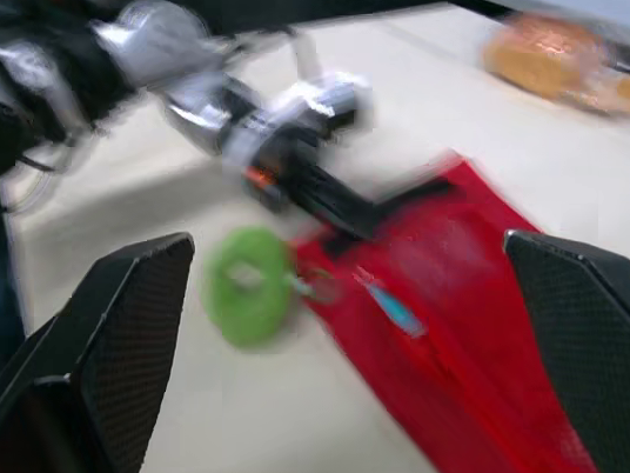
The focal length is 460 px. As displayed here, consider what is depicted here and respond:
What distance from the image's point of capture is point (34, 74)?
279mm

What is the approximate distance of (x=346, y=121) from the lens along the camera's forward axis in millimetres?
349

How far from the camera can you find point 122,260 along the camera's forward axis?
0.075 m

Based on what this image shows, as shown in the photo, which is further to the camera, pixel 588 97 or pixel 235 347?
pixel 588 97

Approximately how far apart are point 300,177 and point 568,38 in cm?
44.9

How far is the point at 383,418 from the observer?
239 mm

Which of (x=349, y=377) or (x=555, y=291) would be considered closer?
(x=555, y=291)

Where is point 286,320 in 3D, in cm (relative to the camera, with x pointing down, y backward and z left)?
(5.1, -28.0, 1.8)

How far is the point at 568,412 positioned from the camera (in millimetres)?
80

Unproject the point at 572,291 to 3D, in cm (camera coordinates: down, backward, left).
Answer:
(0.9, -7.8, -4.3)

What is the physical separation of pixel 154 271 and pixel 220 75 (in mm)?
301

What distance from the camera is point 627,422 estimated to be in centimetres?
6.7

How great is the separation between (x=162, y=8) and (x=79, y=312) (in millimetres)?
304

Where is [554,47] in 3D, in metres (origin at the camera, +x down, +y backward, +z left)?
(-0.233, -0.563, -0.295)

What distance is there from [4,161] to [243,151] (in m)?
0.153

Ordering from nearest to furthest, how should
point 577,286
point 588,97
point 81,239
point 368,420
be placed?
point 577,286 < point 368,420 < point 81,239 < point 588,97

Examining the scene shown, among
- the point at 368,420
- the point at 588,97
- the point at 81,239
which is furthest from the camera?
the point at 588,97

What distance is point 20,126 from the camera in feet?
0.890

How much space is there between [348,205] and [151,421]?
244 mm

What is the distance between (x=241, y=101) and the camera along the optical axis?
33.3 cm

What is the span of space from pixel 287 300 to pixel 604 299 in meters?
0.228

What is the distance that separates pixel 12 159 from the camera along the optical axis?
0.918 feet

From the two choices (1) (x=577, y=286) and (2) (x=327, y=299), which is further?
(2) (x=327, y=299)
